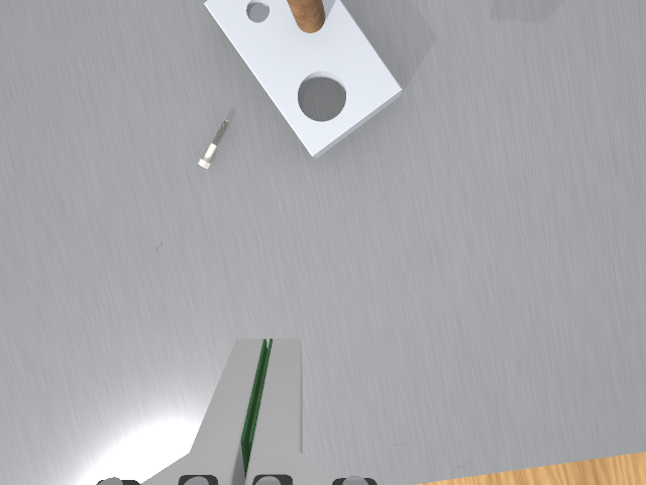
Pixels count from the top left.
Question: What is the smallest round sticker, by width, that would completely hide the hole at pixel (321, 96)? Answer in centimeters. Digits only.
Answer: 2.0

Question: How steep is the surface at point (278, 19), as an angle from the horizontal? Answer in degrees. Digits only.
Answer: 0

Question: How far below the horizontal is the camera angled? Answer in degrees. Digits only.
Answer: 81

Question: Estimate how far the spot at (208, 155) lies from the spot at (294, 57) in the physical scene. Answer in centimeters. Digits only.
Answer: 5.6

